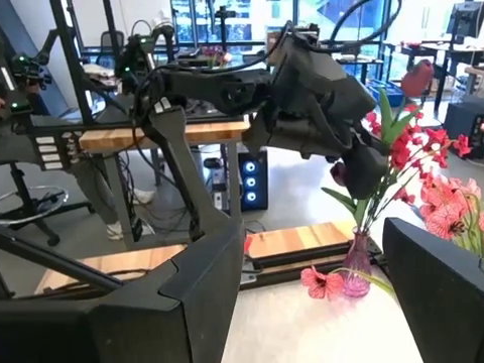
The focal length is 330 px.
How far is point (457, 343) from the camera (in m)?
0.070
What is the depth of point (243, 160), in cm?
226.0
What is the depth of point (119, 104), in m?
1.710
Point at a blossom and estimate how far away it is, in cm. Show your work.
Position in the image: (325, 285)
Opposite edges: (300, 278), (341, 290)
Size in the image = sqrt((341 - 300)^2 + (290 - 278)^2) = 43 px
True size ≈ 3.6 cm
Depth = focal length * true size / size in the image = 330 * 3.6 / 43 = 27.6 cm
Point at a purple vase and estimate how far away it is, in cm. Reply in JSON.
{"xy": [356, 262], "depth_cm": 66.3}
